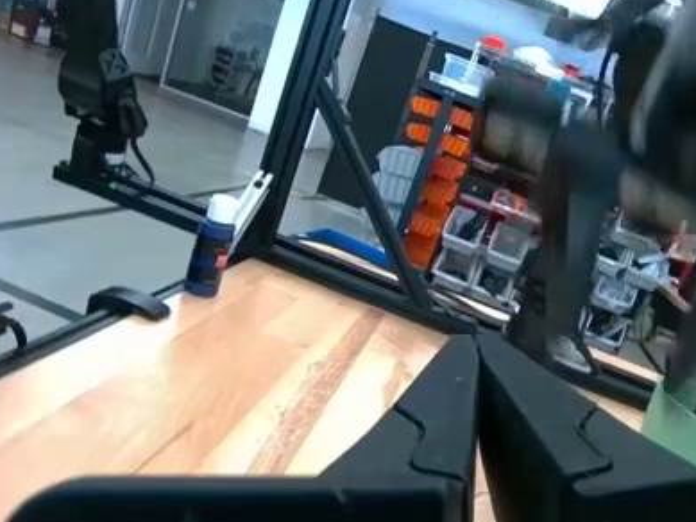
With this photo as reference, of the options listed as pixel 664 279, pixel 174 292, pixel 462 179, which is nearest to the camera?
pixel 174 292

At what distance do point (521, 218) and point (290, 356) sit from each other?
1896 millimetres

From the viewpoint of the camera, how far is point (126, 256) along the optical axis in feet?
8.95

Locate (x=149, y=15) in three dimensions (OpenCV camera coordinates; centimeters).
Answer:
(-160.3, -200.7, 492.5)

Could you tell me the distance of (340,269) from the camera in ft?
2.48

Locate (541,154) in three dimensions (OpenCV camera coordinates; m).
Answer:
(0.081, -0.044, 0.235)

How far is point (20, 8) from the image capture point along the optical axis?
5011 millimetres

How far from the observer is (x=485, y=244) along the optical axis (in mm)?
2316

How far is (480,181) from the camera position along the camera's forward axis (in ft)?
7.92

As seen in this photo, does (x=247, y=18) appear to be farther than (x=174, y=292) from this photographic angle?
Yes

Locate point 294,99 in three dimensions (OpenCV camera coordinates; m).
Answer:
(-0.060, -0.187, 0.681)

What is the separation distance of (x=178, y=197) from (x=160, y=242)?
91.73 inches

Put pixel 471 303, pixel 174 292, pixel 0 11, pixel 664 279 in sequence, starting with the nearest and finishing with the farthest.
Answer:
1. pixel 174 292
2. pixel 471 303
3. pixel 664 279
4. pixel 0 11

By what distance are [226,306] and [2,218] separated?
2506 millimetres

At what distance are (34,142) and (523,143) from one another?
4.19 metres

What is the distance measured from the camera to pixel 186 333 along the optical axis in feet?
1.67

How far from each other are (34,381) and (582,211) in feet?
1.15

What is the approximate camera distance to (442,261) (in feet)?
7.76

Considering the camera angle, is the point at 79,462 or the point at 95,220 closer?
the point at 79,462

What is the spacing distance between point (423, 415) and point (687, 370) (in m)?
0.18

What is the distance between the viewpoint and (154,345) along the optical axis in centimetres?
47.6

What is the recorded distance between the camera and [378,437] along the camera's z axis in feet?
0.22
